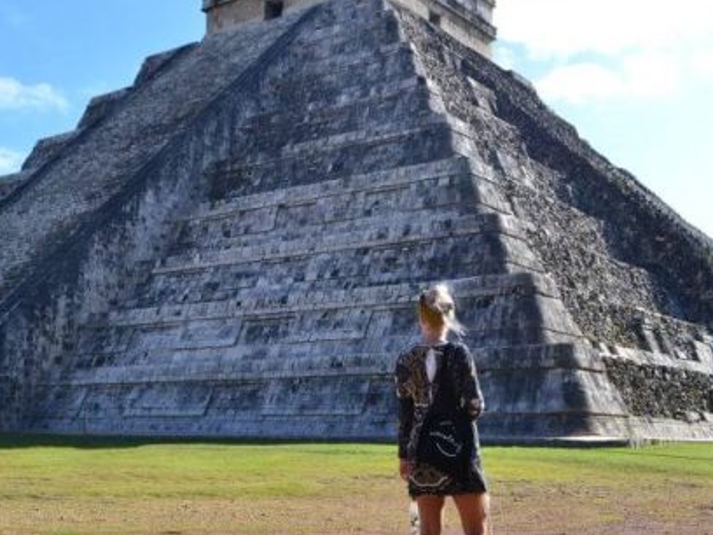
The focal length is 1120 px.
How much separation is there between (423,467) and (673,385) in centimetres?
1220

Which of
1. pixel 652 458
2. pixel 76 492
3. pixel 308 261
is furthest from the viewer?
pixel 308 261

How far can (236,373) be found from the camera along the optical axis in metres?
16.0

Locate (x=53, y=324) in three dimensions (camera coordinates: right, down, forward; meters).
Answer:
(-4.84, 0.91, 17.77)

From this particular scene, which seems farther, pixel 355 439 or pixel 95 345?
pixel 95 345

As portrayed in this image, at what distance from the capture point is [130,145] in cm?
2213

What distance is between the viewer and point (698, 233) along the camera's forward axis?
25.1 meters

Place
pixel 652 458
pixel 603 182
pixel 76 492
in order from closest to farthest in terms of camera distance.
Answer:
pixel 76 492
pixel 652 458
pixel 603 182

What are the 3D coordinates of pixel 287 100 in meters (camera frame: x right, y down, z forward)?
(-1.33, -3.21, 21.42)

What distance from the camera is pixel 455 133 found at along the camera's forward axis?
674 inches

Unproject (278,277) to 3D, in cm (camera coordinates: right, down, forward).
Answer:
(-118, 14, 1695)

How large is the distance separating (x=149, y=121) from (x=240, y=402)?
9181mm

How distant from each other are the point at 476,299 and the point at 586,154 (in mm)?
9538

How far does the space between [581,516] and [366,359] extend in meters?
6.91

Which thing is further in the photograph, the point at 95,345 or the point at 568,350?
the point at 95,345

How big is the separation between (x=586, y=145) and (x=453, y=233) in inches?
414

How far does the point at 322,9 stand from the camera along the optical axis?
23.7 metres

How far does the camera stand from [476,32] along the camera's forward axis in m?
28.2

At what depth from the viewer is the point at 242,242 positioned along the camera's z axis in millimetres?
18207

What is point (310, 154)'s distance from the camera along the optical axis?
1894cm

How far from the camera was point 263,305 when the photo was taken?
54.4 feet

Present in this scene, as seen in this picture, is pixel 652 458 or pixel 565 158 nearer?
pixel 652 458

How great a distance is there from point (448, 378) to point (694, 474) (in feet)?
24.3
